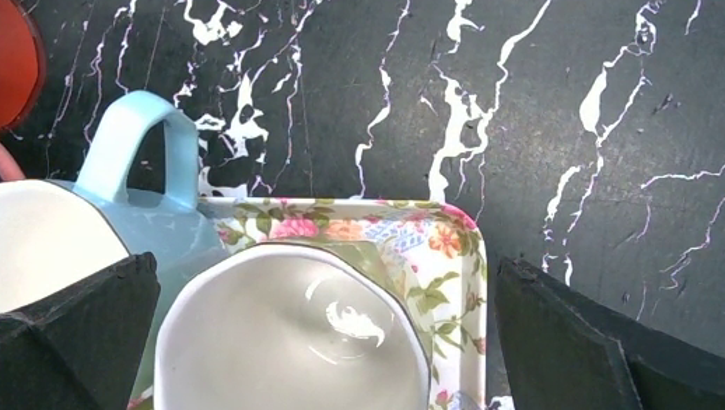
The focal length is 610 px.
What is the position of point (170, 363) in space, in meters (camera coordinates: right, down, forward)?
(-0.056, 0.046, 0.177)

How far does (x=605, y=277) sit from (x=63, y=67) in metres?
0.28

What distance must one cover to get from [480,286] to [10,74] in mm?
258

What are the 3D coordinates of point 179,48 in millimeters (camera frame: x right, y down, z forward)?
(-90, -77, 295)

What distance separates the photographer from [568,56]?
26.8 centimetres

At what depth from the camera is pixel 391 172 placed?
282 mm

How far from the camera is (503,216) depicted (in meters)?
0.28

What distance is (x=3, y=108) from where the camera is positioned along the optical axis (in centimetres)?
30.9

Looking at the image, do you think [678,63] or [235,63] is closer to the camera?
[678,63]

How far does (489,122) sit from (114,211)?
16.4 cm

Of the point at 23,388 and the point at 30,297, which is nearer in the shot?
the point at 23,388

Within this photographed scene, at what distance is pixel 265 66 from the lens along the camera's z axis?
0.947 feet

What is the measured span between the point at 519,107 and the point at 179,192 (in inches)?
6.02

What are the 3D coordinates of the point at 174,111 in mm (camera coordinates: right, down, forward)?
(-65, -32, 207)

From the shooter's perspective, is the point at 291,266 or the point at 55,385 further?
the point at 291,266

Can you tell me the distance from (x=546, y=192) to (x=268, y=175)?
0.423 feet

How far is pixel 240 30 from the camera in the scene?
29.0 centimetres

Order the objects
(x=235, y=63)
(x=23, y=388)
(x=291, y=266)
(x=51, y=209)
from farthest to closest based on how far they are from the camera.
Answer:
(x=235, y=63)
(x=291, y=266)
(x=51, y=209)
(x=23, y=388)

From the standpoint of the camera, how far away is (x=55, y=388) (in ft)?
0.32

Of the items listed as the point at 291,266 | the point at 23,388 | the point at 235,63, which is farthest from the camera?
the point at 235,63

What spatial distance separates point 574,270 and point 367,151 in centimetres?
10.7

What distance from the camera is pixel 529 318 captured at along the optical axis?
12.2cm

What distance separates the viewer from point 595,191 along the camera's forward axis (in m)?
0.27
